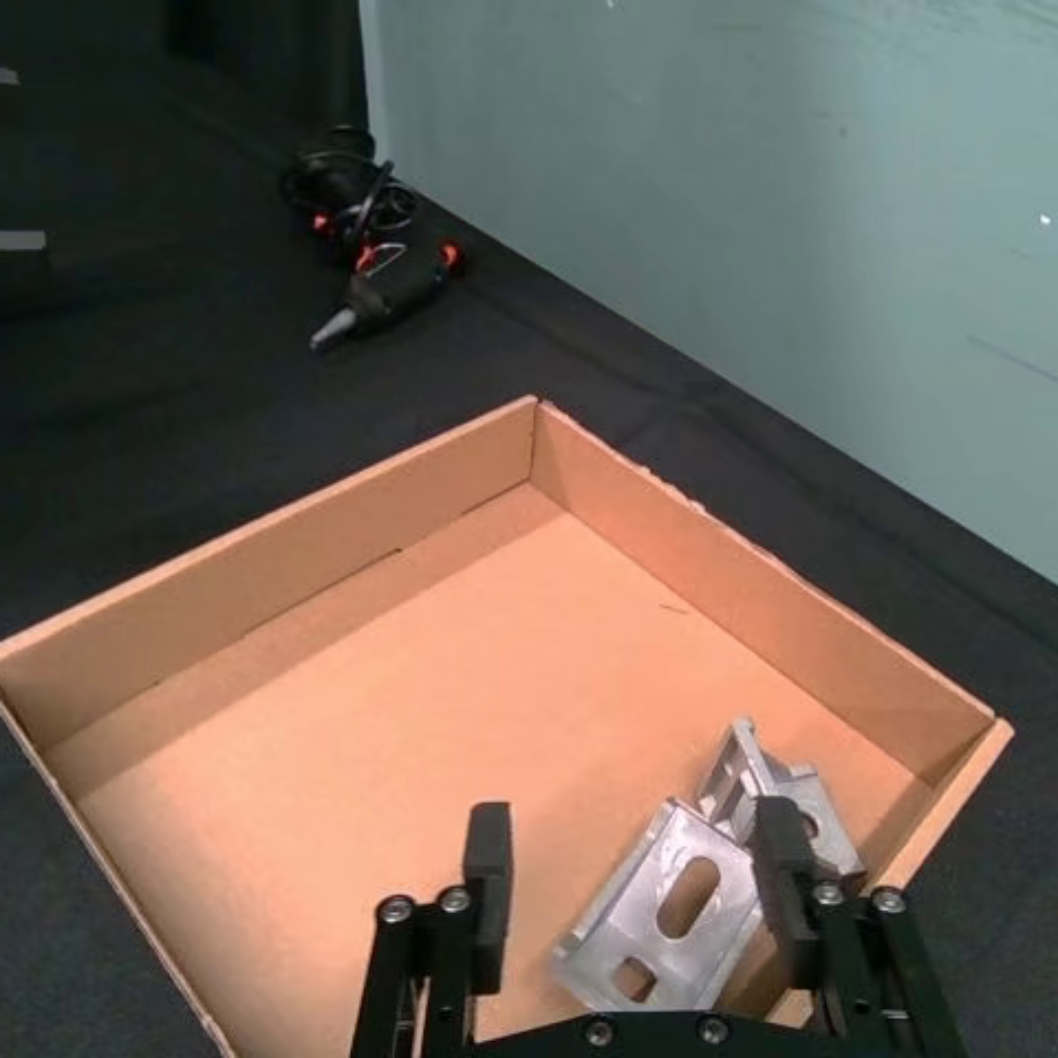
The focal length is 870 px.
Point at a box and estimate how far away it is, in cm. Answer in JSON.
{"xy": [499, 616], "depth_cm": 30.3}
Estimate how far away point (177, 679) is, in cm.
26.6
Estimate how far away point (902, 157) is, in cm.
59.3
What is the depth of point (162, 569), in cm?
24.8
